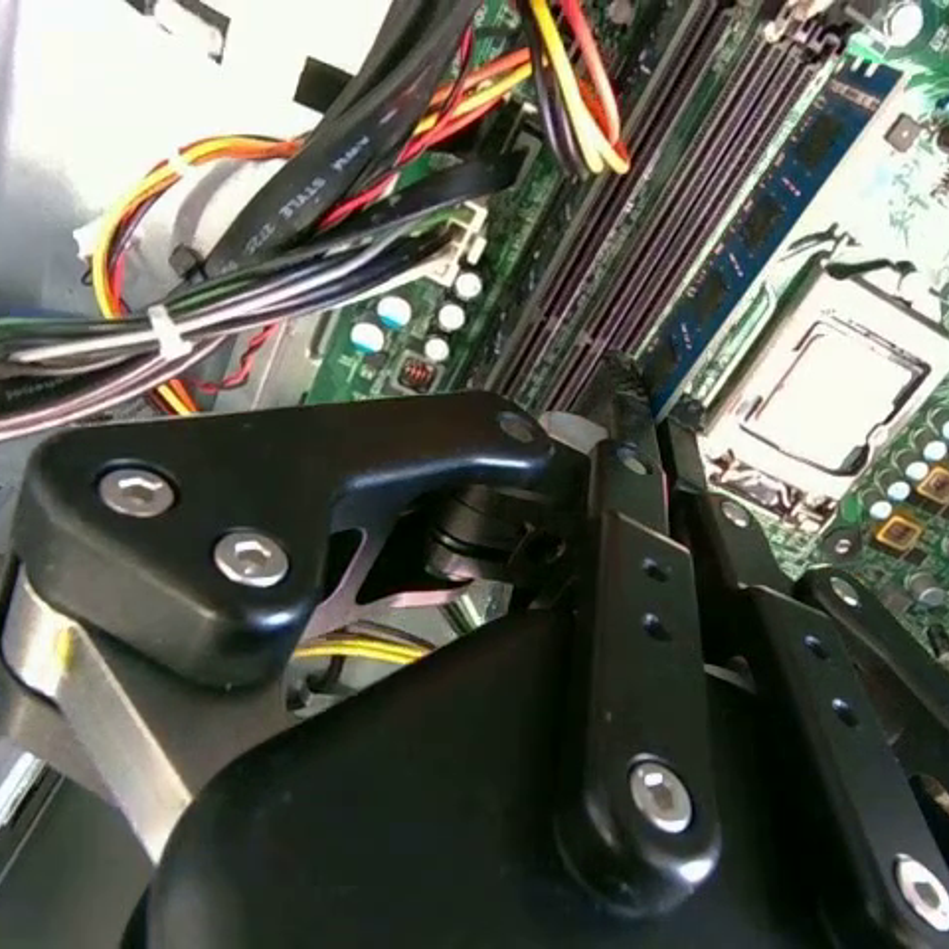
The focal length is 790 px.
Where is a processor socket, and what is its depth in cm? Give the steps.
Position in the image: (841, 370)
Edges: (760, 474), (898, 301)
Size in pixels = √((898 - 760)² + (474 - 301)²) = 221 px
True size ≈ 5.5 cm
Depth = focal length · true size / size in pixels = 790 · 5.5 / 221 = 19.7 cm
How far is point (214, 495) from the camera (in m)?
0.07
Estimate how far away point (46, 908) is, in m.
0.19
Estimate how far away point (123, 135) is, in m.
0.18
